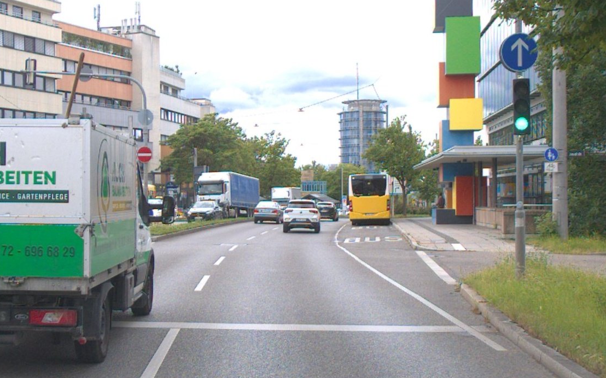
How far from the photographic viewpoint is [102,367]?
26.0ft

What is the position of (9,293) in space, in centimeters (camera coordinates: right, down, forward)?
(-208, 71, 612)

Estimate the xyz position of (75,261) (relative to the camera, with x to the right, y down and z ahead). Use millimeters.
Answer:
(-1617, 496, 6184)

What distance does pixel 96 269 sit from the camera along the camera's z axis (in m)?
7.00

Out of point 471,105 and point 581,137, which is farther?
point 471,105

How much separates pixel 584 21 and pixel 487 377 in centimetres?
352

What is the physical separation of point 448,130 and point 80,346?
143 feet

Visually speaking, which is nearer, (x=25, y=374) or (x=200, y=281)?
(x=25, y=374)

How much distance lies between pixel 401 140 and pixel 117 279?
6580 centimetres

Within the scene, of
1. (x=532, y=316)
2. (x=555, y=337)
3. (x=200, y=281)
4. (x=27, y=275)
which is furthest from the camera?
(x=200, y=281)

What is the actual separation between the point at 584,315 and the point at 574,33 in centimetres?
300

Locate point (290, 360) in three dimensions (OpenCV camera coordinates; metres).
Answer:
(-0.13, 1.58, 8.53)

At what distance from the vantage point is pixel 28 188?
614 cm

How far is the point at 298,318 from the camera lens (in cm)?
1158

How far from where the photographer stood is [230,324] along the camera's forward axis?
1091 centimetres

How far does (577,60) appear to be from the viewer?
10199mm

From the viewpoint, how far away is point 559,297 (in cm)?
1154

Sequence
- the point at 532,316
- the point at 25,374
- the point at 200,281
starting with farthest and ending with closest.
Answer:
the point at 200,281 > the point at 532,316 > the point at 25,374

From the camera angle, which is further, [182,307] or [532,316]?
[182,307]

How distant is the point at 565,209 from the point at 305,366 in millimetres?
21934

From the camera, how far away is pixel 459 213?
160 ft

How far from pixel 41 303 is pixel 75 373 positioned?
3.91 ft

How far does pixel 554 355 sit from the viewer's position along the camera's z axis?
27.7ft
